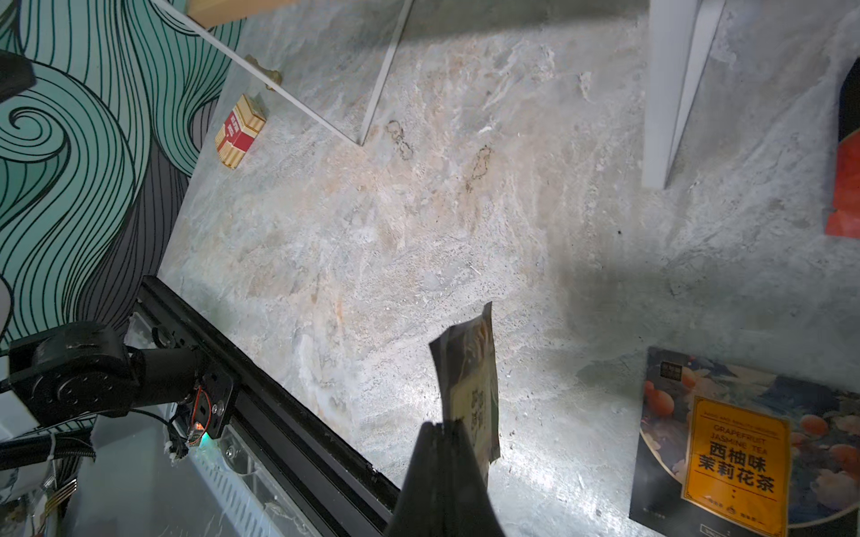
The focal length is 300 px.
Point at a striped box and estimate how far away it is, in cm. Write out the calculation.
Pixel: (240, 129)
Endpoints: (220, 160), (255, 106)
Size in pixels = √((255 - 220)² + (160 - 106)²) = 64 px
True size ≈ 9.5 cm
Depth = focal length × true size / size in pixels = 300 × 9.5 / 64 = 44.5 cm
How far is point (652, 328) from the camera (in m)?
0.178
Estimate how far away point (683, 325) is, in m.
0.171
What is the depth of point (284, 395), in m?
0.322
